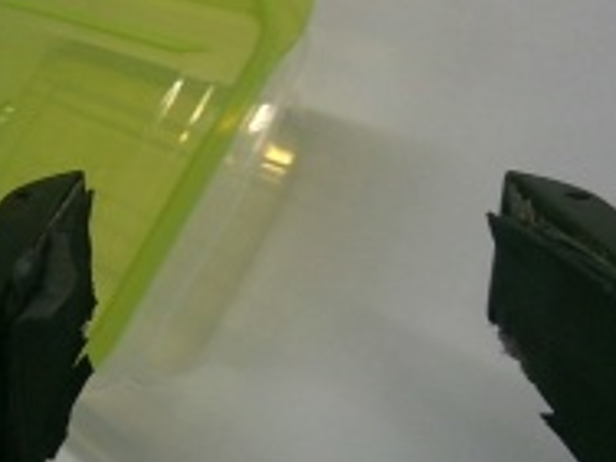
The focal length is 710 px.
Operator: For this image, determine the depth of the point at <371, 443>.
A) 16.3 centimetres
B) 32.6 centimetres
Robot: A)
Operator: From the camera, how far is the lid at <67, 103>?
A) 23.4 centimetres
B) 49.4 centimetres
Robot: A)
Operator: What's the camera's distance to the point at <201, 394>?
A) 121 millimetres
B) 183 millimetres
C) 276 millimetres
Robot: B)
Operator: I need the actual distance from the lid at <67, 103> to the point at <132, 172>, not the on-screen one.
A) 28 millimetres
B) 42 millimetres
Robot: B)
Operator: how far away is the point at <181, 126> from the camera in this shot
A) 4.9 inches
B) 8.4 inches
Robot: B)
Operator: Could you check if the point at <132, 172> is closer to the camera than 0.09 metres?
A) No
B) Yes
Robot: A)
